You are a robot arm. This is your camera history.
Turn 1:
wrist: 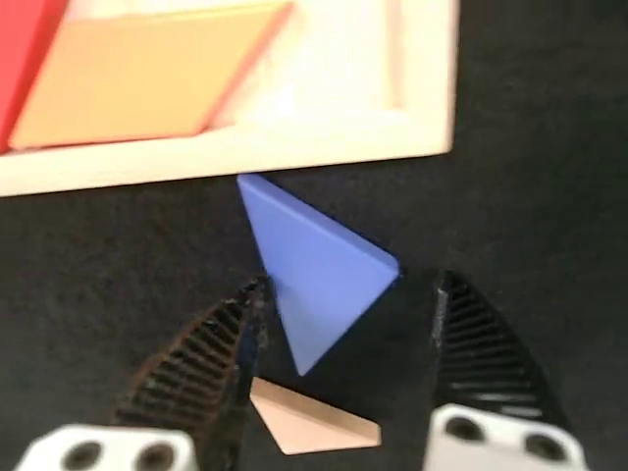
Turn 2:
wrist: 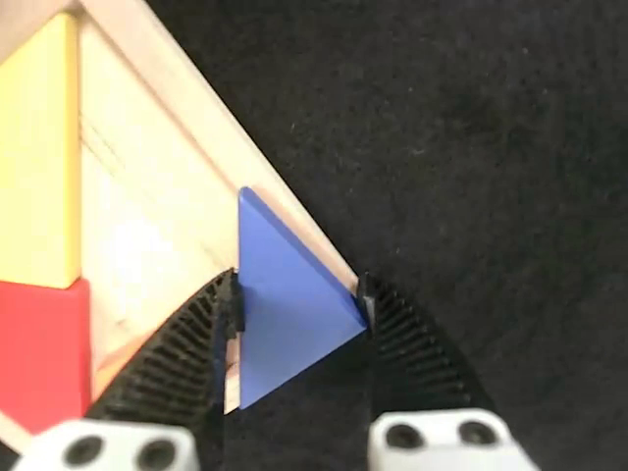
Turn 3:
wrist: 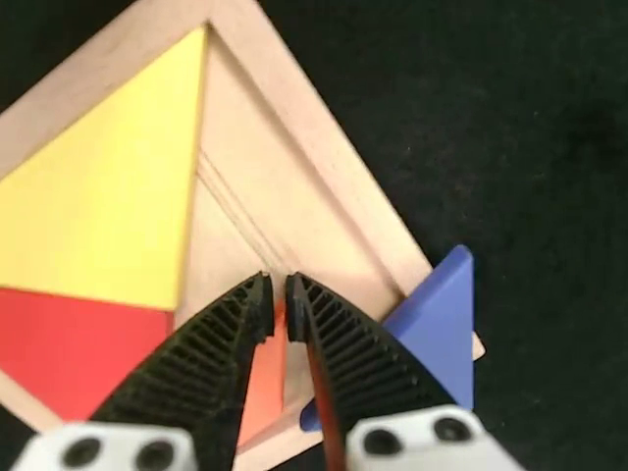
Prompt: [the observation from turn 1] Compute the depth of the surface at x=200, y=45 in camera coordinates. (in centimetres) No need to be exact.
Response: approximately 10 cm

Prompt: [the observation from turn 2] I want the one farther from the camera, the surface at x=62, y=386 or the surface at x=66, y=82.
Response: the surface at x=62, y=386

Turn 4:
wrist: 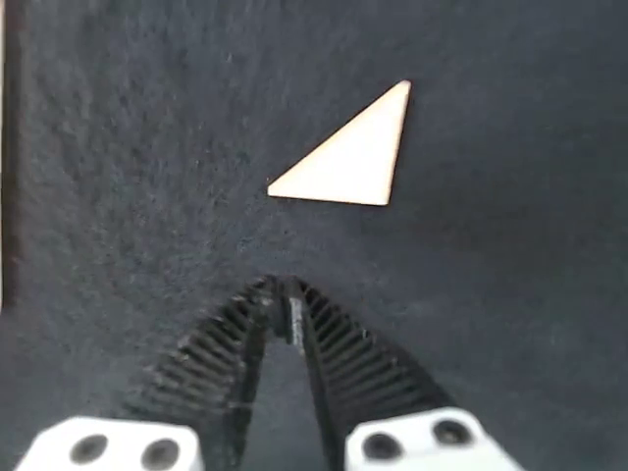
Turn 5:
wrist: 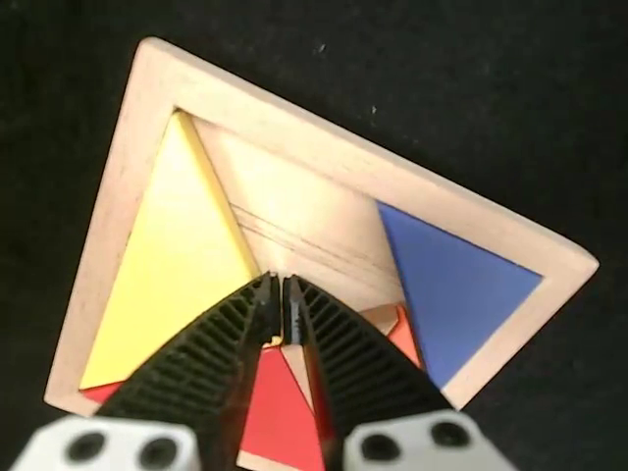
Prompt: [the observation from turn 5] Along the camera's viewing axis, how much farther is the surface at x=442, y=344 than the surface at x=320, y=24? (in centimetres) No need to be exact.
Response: approximately 3 cm

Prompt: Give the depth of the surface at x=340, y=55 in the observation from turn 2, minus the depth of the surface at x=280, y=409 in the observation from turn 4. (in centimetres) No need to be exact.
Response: -7 cm

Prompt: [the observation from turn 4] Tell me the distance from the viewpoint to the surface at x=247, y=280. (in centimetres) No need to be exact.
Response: approximately 15 cm

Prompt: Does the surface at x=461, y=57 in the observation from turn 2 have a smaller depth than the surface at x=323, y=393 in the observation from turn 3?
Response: no

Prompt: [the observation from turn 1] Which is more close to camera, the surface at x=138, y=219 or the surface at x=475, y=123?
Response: the surface at x=475, y=123

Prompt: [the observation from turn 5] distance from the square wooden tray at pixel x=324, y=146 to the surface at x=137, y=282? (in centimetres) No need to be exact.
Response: approximately 6 cm

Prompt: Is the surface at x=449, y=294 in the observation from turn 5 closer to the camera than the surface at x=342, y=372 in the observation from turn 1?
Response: yes

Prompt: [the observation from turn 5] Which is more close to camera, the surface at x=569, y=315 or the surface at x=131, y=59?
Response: the surface at x=131, y=59

